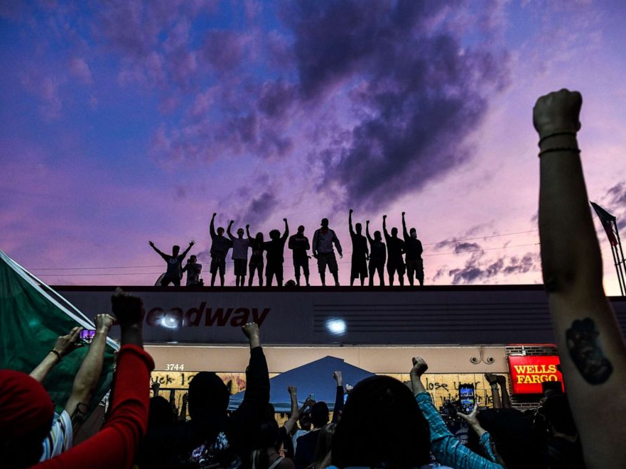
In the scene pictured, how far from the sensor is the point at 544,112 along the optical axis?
127cm

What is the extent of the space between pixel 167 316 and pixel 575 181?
49.4ft

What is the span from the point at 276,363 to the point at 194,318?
3.54 m

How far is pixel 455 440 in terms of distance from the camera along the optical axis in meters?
2.65

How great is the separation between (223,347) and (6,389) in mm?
15543

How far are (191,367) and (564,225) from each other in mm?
16752

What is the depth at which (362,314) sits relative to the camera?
14840 mm

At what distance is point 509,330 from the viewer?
578 inches

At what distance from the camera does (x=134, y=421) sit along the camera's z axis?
5.08 feet

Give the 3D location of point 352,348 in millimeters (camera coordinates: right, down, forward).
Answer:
(1367, 3984, 16277)

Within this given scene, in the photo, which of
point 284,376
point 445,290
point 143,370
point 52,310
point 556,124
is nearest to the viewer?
point 556,124

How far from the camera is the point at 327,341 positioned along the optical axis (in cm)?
1461

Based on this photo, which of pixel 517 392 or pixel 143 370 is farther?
pixel 517 392

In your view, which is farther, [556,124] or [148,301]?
[148,301]

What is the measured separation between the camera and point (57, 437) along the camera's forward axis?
7.05 feet

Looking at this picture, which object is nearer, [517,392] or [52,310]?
[52,310]

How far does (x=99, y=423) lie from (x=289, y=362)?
1203 cm

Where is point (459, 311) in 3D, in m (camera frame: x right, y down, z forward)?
(4.67, 2.45, 14.84)

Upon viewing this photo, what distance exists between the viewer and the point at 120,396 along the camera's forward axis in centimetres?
160

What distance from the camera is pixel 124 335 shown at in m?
1.82

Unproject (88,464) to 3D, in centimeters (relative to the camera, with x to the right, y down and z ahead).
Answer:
(-63, 65, 131)

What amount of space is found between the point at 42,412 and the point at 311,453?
524 cm

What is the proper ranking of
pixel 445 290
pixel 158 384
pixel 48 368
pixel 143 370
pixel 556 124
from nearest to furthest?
pixel 556 124 < pixel 143 370 < pixel 48 368 < pixel 158 384 < pixel 445 290
